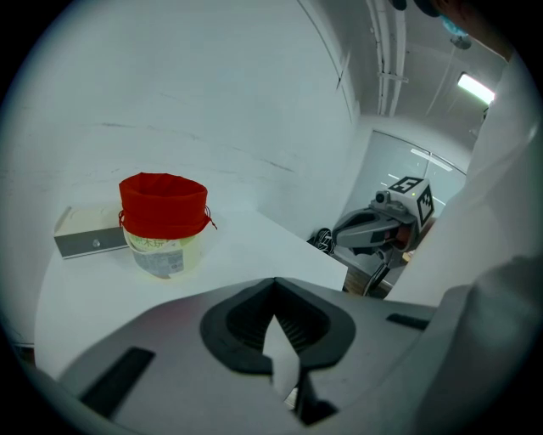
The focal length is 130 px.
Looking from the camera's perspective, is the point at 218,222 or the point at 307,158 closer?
the point at 218,222

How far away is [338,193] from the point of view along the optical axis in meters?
2.101

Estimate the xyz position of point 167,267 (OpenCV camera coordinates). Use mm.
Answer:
(-215, 103, 209)

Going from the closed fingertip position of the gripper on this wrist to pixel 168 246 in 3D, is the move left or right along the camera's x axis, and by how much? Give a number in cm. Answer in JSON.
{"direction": "left", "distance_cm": 20.1}

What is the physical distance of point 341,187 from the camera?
204.5 centimetres

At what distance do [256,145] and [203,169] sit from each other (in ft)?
0.939

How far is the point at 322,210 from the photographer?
2092mm

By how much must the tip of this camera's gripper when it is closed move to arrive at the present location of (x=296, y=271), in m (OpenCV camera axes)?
(0.070, 0.125, 0.284)

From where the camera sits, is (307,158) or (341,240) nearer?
(341,240)

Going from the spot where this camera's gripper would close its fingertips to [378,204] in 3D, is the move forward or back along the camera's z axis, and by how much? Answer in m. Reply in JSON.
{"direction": "forward", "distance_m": 0.090}

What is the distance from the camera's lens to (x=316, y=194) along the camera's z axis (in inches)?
59.64

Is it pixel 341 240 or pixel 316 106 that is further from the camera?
pixel 316 106

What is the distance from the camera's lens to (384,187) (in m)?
1.615

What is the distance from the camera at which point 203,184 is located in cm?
47.3

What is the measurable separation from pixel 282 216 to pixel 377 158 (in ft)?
6.296

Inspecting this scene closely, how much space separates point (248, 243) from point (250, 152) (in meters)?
0.424

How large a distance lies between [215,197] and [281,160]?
1.515 feet

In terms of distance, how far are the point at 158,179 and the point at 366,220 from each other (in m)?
0.469

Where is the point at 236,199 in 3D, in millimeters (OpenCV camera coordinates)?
(-187, -92, 642)

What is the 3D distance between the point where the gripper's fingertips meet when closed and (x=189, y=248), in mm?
227

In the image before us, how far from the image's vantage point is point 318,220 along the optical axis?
216.3cm

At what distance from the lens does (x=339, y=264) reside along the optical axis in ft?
1.670

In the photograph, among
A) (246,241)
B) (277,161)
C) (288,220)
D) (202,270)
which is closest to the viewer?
(202,270)

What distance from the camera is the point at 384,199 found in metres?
0.187

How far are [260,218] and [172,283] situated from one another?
1.714ft

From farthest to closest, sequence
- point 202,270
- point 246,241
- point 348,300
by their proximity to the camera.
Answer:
point 246,241
point 202,270
point 348,300

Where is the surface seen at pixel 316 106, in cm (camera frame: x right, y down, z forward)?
(31.9, -81.2, 73.8)
